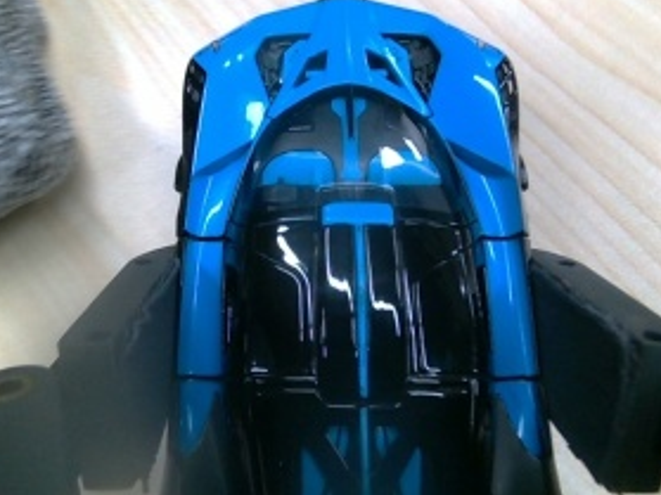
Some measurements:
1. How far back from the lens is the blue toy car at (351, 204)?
8.2 cm.
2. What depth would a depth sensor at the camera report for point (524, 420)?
7.7 cm.
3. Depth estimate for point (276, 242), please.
8.1 cm.
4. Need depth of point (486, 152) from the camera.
8.6 cm.
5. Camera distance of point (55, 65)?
14.6 cm.
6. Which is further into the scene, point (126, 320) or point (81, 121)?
Point (81, 121).
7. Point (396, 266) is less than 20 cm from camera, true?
Yes.
